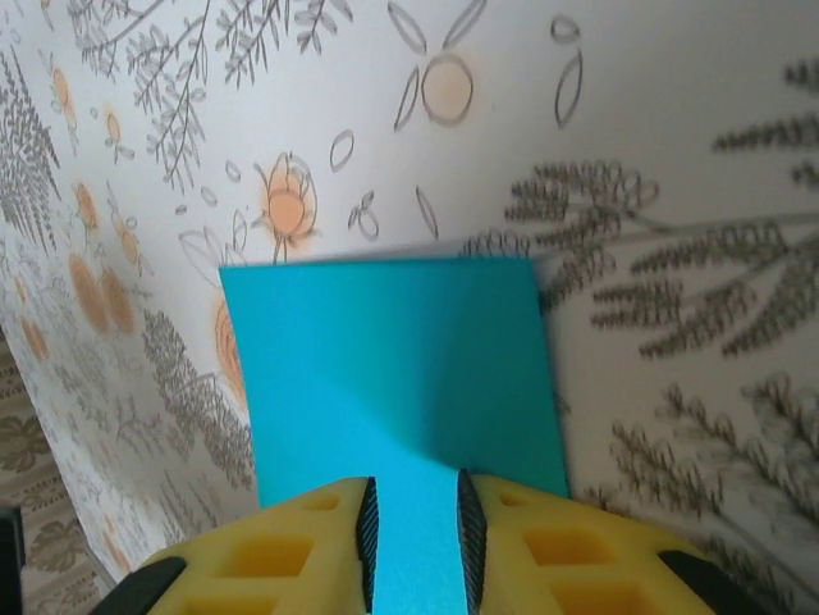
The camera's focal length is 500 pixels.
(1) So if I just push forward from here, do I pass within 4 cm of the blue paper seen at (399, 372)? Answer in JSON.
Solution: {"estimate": true}
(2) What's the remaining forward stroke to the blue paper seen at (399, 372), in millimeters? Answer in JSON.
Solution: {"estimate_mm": 13}
